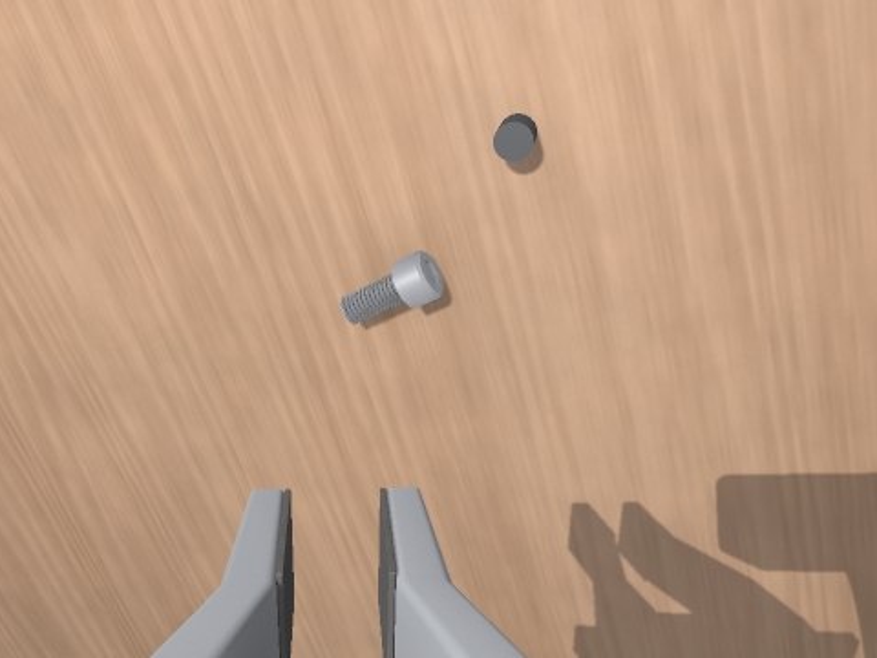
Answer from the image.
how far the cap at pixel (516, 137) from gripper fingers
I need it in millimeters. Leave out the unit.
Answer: 229
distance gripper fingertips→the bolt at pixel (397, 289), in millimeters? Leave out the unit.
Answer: 231
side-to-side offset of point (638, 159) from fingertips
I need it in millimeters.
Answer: right 130
